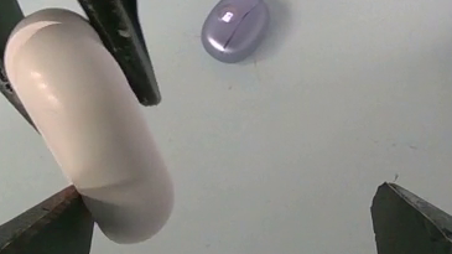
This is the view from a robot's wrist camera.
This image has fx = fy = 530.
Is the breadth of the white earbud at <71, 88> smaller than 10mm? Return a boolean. False
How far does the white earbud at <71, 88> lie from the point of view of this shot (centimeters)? 12.3cm.
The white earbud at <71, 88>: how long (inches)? 2.5in.
